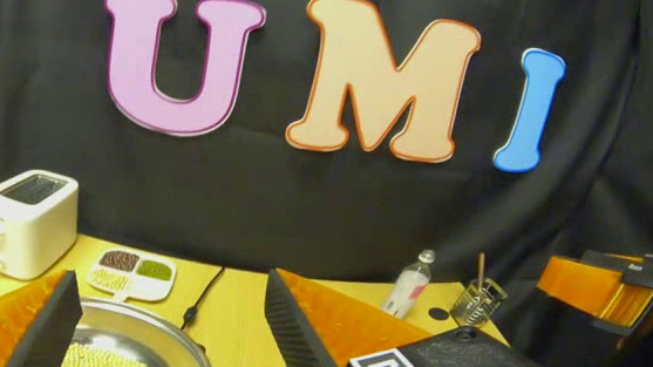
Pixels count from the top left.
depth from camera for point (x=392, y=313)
662 millimeters

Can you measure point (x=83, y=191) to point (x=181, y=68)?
353 millimeters

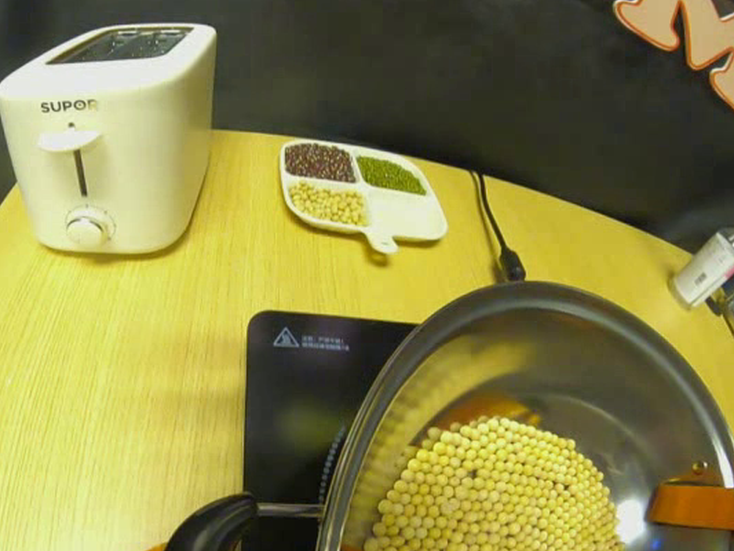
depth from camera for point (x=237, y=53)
392 millimeters

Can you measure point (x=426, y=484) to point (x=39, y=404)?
220 millimeters

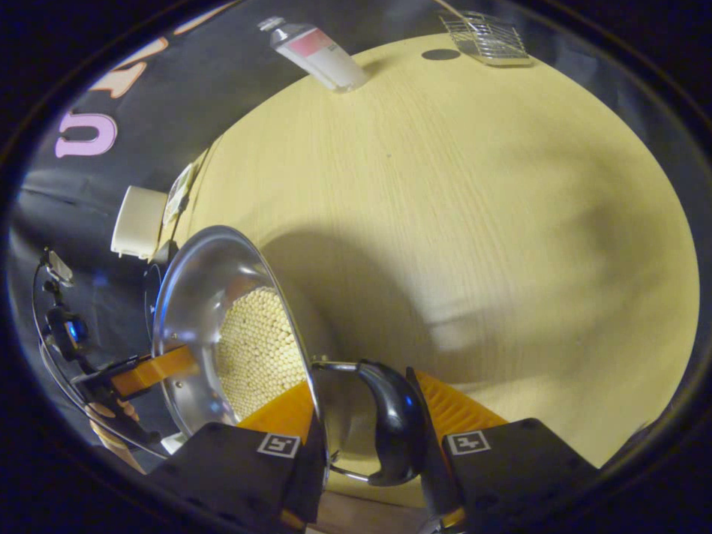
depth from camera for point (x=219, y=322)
248 millimeters

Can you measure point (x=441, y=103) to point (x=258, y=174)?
255 millimeters

